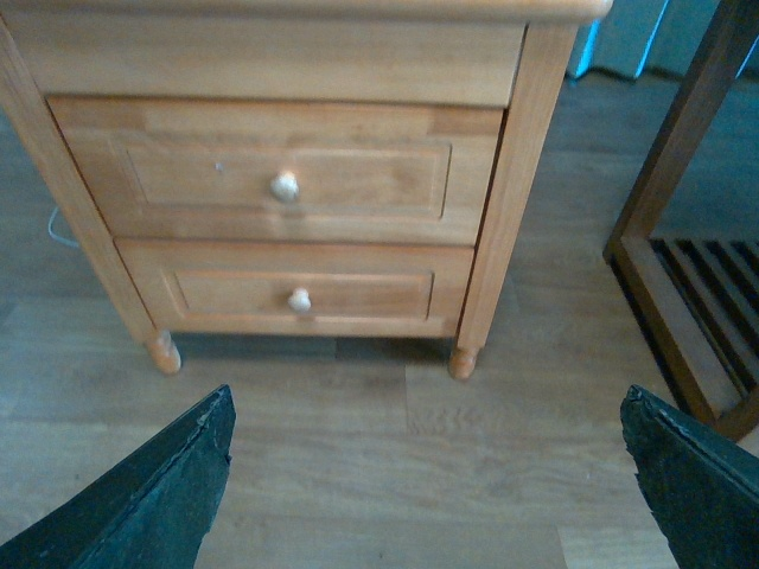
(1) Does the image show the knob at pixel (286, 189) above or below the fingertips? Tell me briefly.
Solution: In the image, the knob at pixel (286, 189) is above the fingertips.
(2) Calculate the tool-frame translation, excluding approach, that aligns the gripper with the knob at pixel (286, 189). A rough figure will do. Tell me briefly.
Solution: You'd move 93 mm left and 63 mm down.
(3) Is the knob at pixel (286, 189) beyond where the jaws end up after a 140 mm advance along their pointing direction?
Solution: yes
